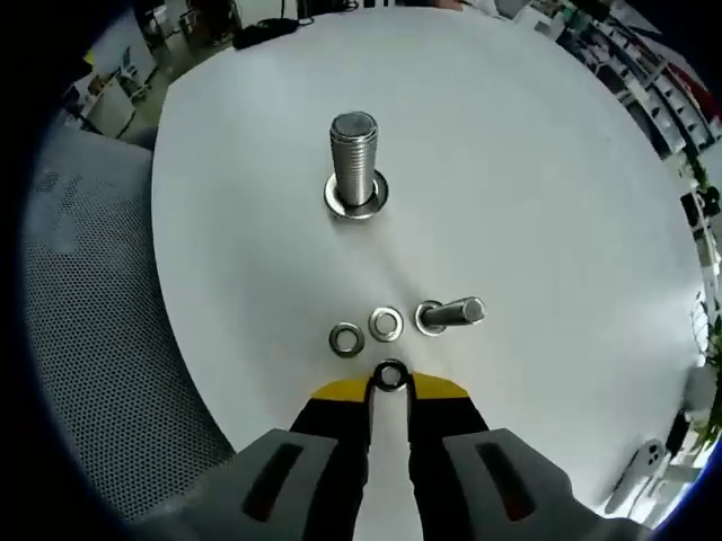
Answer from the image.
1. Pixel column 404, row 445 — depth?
Pixel column 404, row 445 sits 117 mm from the camera.
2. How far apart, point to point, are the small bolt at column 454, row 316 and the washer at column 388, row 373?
The segment joining the small bolt at column 454, row 316 and the washer at column 388, row 373 has a length of 63 mm.
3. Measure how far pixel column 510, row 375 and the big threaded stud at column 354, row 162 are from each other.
A straight line from pixel column 510, row 375 to the big threaded stud at column 354, row 162 would be 156 mm long.
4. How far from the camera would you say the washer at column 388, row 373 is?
The z-distance from the camera to the washer at column 388, row 373 is 127 mm.
